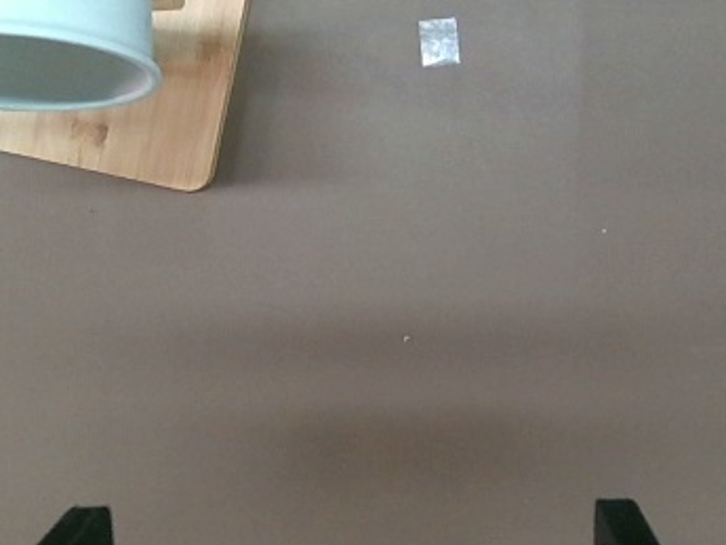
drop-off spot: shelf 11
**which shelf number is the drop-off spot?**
the drop-off spot is shelf 11.

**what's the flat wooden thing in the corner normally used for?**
chopping or serving food

**How far is point (209, 135) from me, looking through this camera?**
~0.523 metres

**How far back from the lens is the small pale scrap seen at (442, 43)?**
~0.513 metres

**Is it more than 1.3 metres from the camera to point (264, 407)? True or false?**
false

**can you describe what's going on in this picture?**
it's a view down onto a plain brownish-grey surface that's mostly empty. a pale blue round container sits on a wooden board in the top left corner, and a small shiny silver square lies near the top. two dark gripper tips poke in along the bottom edge.

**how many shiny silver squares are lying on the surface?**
there's just one shiny silver square.

